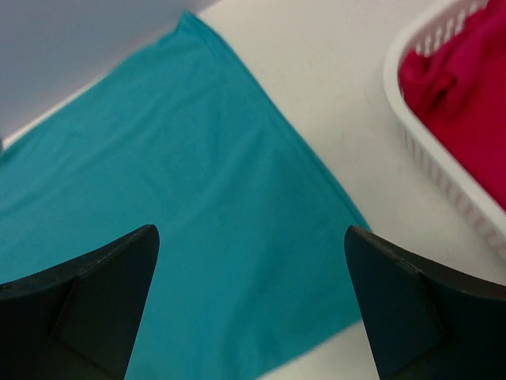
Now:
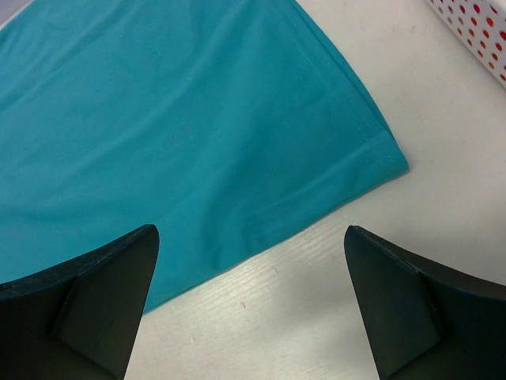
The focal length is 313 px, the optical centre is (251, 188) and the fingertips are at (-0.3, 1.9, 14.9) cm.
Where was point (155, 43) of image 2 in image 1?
[173, 160]
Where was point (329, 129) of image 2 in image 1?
[334, 254]
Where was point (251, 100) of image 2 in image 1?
[264, 223]
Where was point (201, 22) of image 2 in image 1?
[216, 146]
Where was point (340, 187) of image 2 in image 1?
[346, 310]
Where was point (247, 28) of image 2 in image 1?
[260, 157]
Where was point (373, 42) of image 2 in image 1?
[369, 179]
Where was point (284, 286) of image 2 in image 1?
out of view
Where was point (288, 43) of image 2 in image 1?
[296, 174]
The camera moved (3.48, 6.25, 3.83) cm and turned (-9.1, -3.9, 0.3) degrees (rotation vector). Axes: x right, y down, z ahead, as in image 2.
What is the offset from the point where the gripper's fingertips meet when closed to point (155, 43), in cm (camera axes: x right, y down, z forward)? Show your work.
Same point in image 1: (173, 160)
Lens distortion: small
Without the rotation = (173, 160) rotated by (9.1, 3.9, -0.3) degrees = (193, 110)
Shift in y = 110 − 43 = 67 px
Pixels from centre = 110 − 188 = -78 px
Depth = (focal length × move down − pixels from centre × move ahead) / shift = (313 × 6.25 − (-78) × 3.83) / 67 = (1956.25 − (-298.74)) / 67 = 2254.99 / 67 = 33.7 cm
Right of the camera ≈ -10.5 cm
Down from the camera ≈ -15.8 cm
Offset = (right, down, depth) − fingertips = (-10.5, -15.8, 33.7) − (-0.3, 1.9, 14.9) = (-10.2, -17.7, 18.8) cm
Between the fingers? no
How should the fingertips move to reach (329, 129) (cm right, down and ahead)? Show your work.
Same point in image 1: (334, 254)
Lens distortion: small
Without the rotation = (334, 254) rotated by (9.1, 3.9, -0.3) degrees = (356, 204)
Shift in y = 204 − 129 = 75 px
Pixels from centre = 204 − 188 = 16 px
Depth = (focal length × move down − pixels from centre × move ahead) / shift = (313 × 6.25 − 16 × 3.83) / 75 = (1956.25 − 61.28) / 75 = 1894.97 / 75 = 25.3 cm
Right of the camera = (x − centre x) × depth / focal length = (329 − 251) × 25.3 / 313 = 6.3 cm
Down from the camera = (y − centre y) × depth / focal length = (129 − 188) × 25.3 / 313 = -4.8 cm
Offset = (right, down, depth) − fingertips = (6.3, -4.8, 25.3) − (-0.3, 1.9, 14.9) = (6.6, -6.7, 10.4) cm
Between the fingers? no
